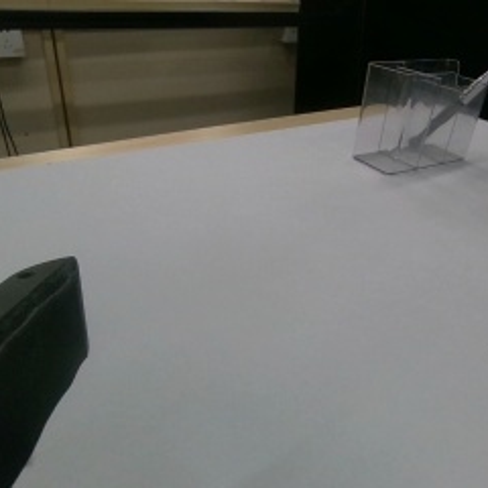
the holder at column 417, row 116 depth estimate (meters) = 0.43
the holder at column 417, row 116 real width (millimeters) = 128
